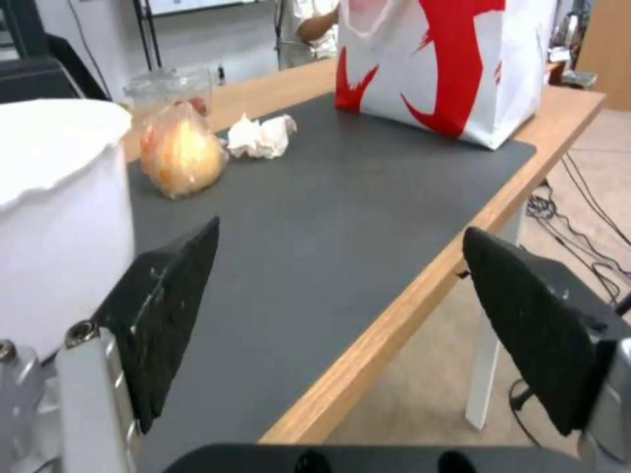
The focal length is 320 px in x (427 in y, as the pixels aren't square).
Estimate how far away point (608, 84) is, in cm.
278.6
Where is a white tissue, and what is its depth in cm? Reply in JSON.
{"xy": [266, 140], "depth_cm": 42.5}
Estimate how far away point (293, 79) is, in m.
0.789
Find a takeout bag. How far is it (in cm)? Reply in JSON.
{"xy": [452, 67], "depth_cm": 40.3}
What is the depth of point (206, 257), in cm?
11.5
